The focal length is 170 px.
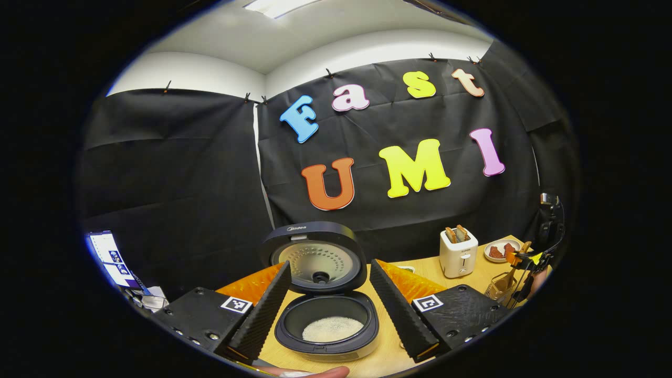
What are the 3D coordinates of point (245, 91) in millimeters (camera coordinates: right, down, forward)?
(-844, -1072, 1169)

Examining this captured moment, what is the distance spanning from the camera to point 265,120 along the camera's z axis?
1.059 meters

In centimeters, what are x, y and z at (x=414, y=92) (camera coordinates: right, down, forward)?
(45.7, -63.3, 72.1)

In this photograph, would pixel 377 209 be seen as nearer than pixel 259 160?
Yes

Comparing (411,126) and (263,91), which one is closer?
(411,126)

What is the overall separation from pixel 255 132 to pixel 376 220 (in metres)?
1.041

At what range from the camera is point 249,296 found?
7.4 cm

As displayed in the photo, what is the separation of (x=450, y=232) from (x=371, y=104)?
0.841 meters

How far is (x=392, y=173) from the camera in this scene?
0.789 meters

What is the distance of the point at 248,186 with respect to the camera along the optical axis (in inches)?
36.41

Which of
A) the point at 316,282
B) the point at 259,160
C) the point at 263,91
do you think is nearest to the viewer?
the point at 316,282

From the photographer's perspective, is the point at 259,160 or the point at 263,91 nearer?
the point at 259,160

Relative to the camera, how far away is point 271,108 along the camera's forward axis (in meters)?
1.052

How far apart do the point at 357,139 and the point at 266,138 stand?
24.65 inches

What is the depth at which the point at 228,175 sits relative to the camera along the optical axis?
819 mm

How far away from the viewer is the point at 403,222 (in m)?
0.738

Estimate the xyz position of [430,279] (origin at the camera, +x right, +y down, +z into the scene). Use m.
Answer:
(0.343, 0.362, 0.442)

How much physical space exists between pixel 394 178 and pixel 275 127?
2.813 feet

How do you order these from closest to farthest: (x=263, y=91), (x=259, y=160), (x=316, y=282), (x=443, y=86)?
(x=316, y=282) → (x=443, y=86) → (x=259, y=160) → (x=263, y=91)

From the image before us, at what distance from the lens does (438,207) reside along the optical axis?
68.6 cm

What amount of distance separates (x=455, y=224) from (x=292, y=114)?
1202 mm

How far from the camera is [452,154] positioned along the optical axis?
666 millimetres

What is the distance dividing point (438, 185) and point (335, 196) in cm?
53.4
